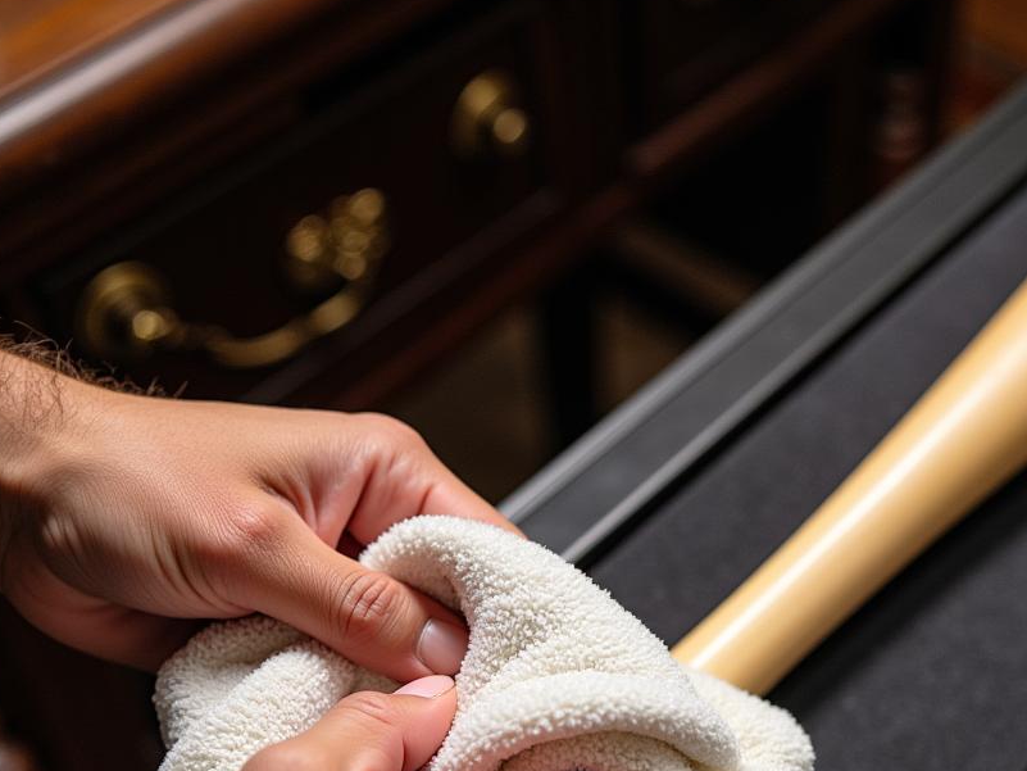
foreground pick, the white terry cloth towel at (509,738) vs the cabinet drawer at (331,218): the white terry cloth towel
